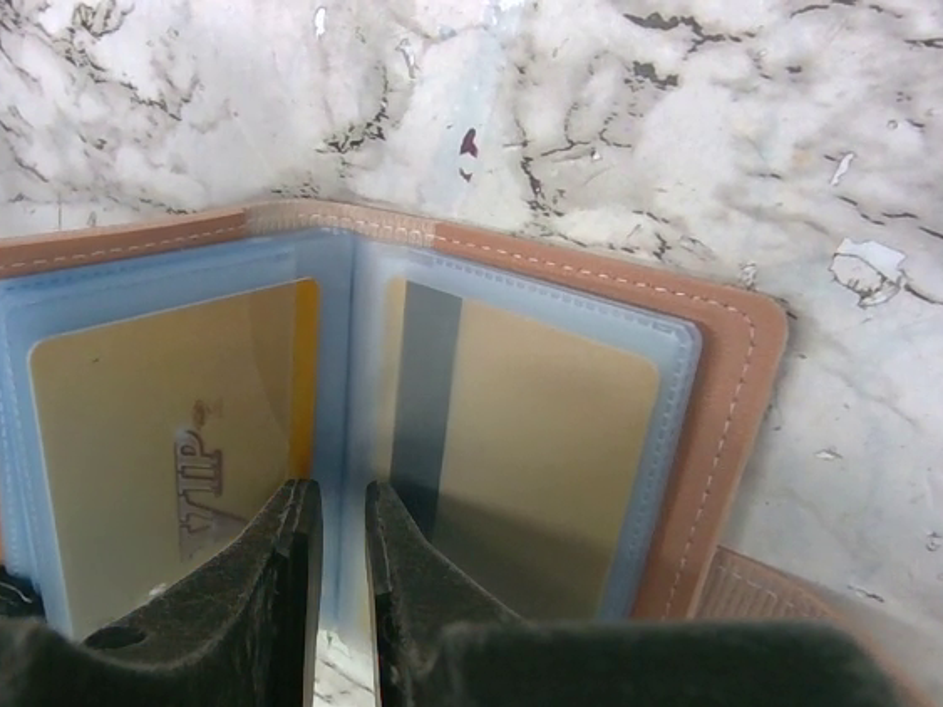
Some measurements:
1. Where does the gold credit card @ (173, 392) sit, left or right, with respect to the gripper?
Left.
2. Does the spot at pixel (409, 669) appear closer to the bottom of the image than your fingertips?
Yes.
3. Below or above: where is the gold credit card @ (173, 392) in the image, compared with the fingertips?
Above.
